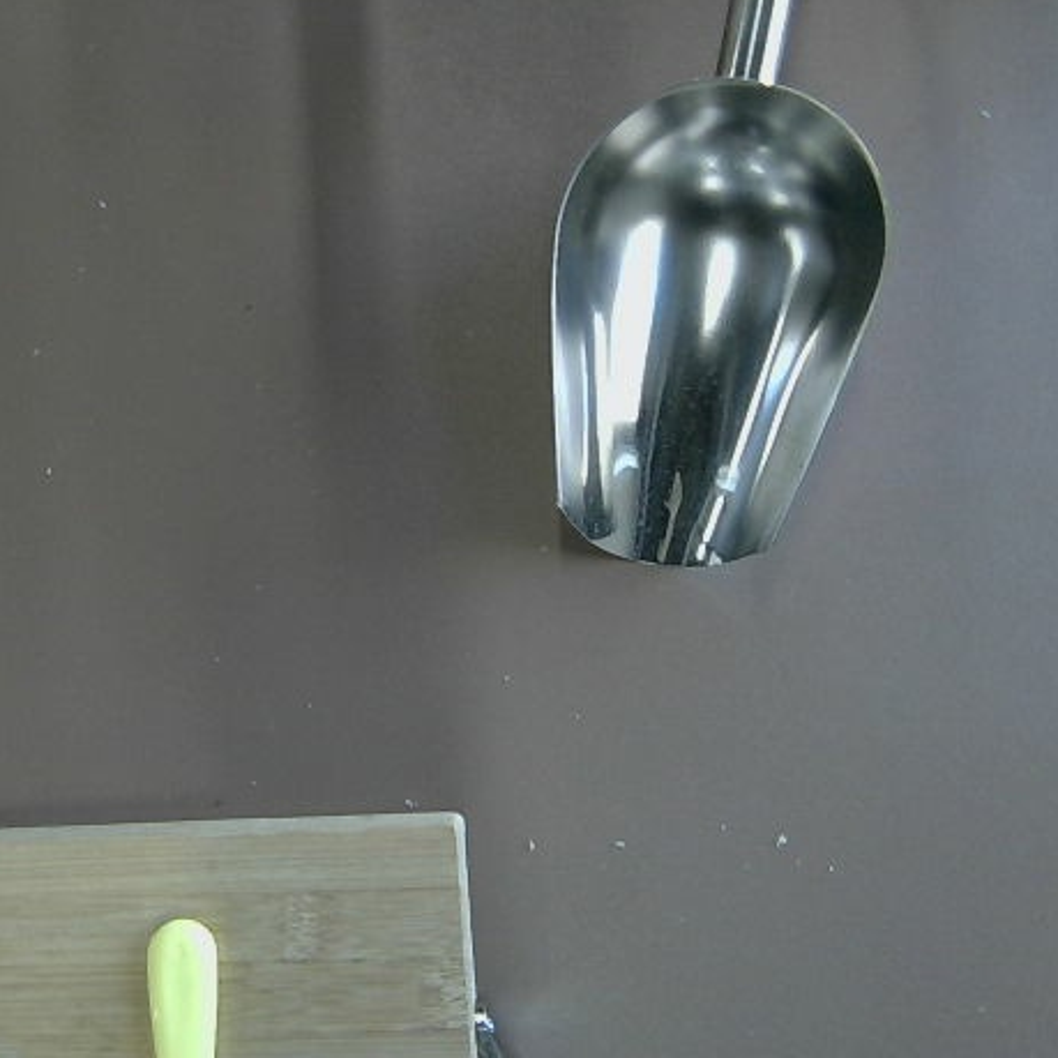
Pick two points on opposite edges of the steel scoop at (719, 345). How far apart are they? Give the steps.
Physical size ≈ 15.0 cm
Edges: (719, 65), (719, 563)
Apparent size = 563 - 65 = 498 px
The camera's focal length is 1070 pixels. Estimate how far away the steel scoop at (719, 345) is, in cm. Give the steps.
Distance = focal length × physical size / apparent size = 1070 × 15.0 / 498 = 32.2 cm
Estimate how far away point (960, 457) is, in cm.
34.5
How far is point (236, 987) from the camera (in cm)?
34.3
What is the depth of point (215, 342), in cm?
37.2
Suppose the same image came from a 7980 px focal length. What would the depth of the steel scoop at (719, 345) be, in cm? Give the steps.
Distance = focal length × physical size / apparent size = 7980 × 15.0 / 498 = 240.4 cm
